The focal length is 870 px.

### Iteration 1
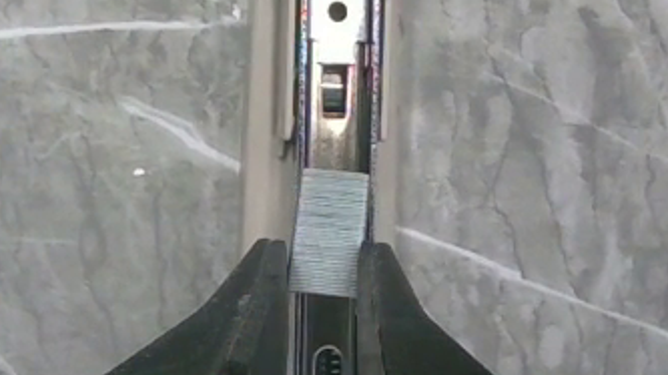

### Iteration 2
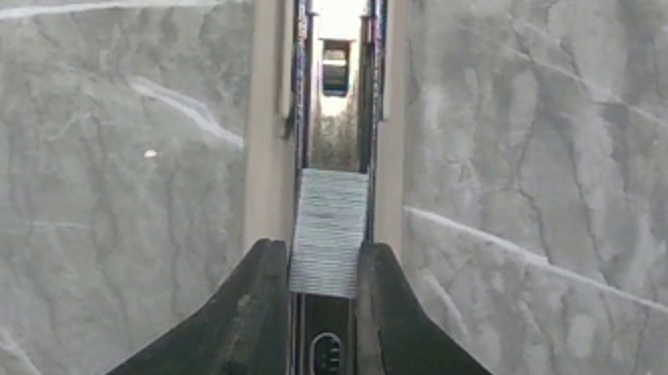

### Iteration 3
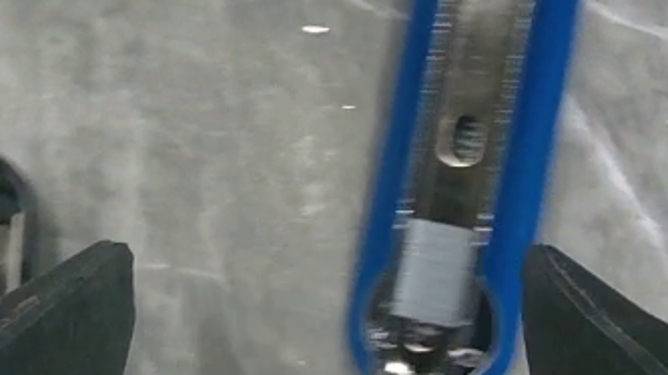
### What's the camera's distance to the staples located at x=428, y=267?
Approx. 7 inches.

